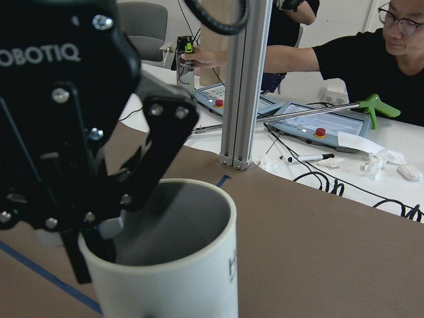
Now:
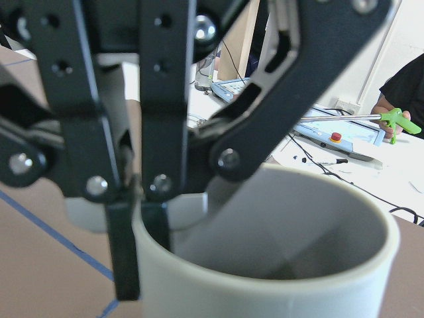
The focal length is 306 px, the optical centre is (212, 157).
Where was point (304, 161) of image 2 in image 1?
[290, 161]
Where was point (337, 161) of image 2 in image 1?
[323, 157]
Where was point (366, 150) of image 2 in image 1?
[351, 142]
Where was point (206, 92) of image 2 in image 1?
hidden
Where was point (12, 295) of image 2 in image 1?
out of view
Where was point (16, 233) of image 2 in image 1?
out of view
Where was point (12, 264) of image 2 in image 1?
out of view
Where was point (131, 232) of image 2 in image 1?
on the gripper
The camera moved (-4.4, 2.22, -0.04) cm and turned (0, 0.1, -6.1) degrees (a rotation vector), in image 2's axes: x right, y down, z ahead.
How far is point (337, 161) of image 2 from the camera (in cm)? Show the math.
Match in image 1: (323, 157)
Lens distortion: small
Without the rotation = (323, 157) rotated by (0, -0.1, 6.1) degrees = (322, 169)
Shift in x = 322 - 337 = -15 px
Pixels from centre = 322 - 212 = 110 px
Depth = (focal length * move right - pixels from centre * move ahead) / shift = (306 * (-4.4) - 110 * (-0.04)) / (-15) = (-1346.4 - (-4.4)) / (-15) = -1342 / (-15) = 89.5 cm
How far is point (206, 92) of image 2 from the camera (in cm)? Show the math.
Match in image 1: hidden, so can't triangulate
Estimated depth ≈ 120.1 cm
